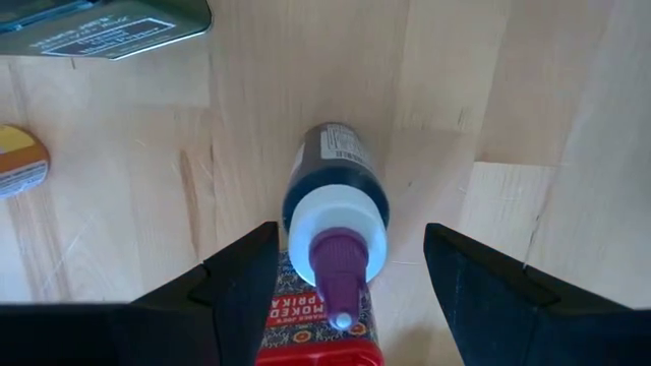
* **the upright purple-tipped dropper bottle at (334, 207) from fingertips, gripper axes:** left by 1 cm, up by 2 cm, back by 2 cm
